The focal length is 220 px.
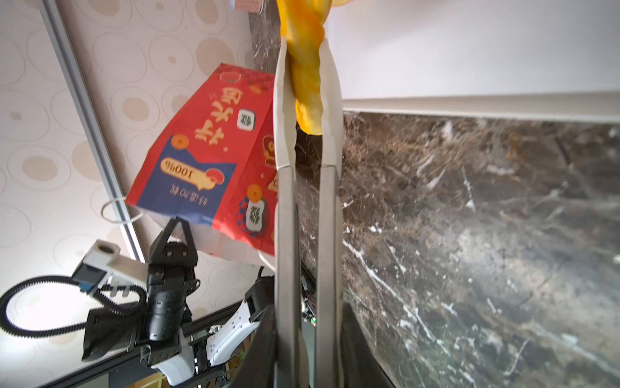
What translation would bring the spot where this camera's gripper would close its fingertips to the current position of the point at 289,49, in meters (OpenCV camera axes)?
(-0.008, -0.112, 0.005)

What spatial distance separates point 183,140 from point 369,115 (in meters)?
0.251

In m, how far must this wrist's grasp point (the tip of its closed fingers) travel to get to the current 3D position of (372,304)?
0.274

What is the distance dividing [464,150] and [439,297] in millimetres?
139

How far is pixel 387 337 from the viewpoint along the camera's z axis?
1.015ft

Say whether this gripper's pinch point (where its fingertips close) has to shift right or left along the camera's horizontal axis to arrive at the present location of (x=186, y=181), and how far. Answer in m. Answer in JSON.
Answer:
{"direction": "left", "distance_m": 0.164}

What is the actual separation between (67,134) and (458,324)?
0.836 meters

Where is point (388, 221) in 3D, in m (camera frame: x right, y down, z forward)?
(0.095, 0.034, 0.263)

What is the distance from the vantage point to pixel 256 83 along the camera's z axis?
361 millimetres

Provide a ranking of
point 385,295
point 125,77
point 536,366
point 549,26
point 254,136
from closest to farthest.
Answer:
1. point 549,26
2. point 536,366
3. point 385,295
4. point 254,136
5. point 125,77

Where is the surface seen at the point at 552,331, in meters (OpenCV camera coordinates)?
(0.162, 0.087, 0.144)

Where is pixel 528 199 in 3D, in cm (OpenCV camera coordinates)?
(14.3, 0.4, 14.2)

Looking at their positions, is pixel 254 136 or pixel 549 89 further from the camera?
pixel 254 136

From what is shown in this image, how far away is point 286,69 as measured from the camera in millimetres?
100

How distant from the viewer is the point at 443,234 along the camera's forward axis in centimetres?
20.0

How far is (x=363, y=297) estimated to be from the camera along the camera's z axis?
1.141ft

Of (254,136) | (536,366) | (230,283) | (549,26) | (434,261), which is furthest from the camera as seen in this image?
(230,283)

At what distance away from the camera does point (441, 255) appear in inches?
8.14

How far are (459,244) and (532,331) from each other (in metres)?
0.067

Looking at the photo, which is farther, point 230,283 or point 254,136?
point 230,283

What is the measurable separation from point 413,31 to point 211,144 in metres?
0.268

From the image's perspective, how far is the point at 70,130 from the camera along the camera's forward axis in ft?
1.728

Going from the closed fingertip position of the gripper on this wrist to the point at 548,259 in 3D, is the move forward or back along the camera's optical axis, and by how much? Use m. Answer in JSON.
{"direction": "forward", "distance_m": 0.044}

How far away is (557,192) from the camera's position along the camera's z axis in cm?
12.9

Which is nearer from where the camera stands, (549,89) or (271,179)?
(549,89)

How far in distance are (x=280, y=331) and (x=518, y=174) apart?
17.4 cm

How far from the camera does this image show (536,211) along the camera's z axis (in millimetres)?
139
